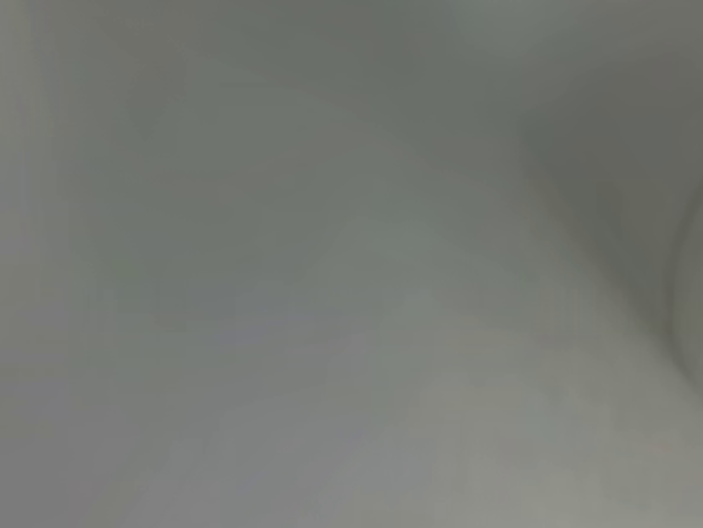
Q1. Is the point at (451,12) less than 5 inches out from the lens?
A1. No

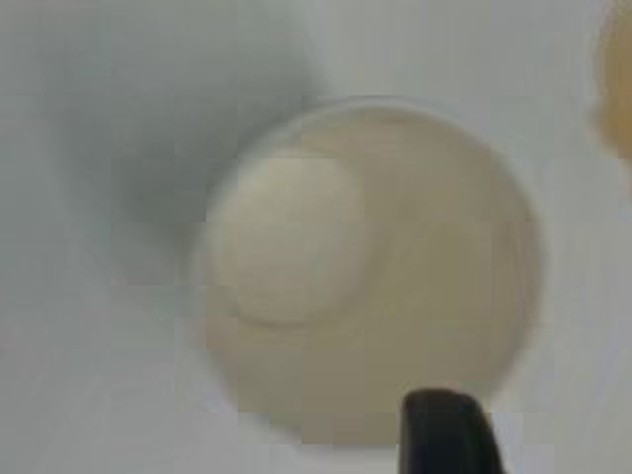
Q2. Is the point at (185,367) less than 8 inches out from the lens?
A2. No

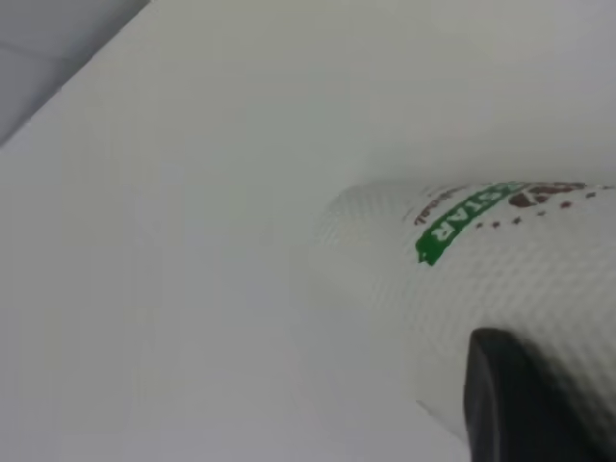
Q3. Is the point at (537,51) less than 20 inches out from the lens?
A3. Yes

